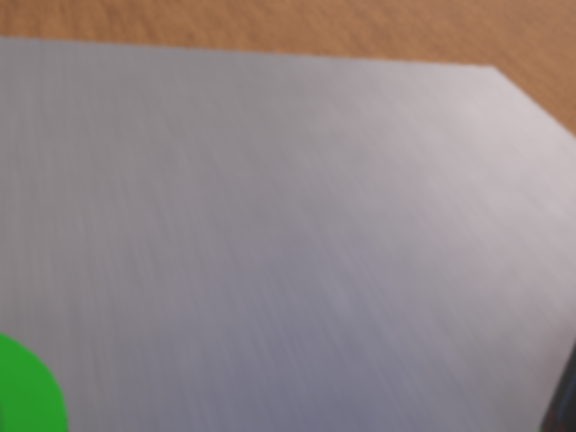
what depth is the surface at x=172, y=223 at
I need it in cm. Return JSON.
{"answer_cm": 35.2}
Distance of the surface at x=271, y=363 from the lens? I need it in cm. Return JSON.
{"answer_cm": 27.9}
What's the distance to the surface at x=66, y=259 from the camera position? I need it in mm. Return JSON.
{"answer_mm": 321}
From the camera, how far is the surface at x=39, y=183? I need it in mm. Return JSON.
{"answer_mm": 368}
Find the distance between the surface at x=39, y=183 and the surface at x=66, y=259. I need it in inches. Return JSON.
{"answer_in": 2.4}
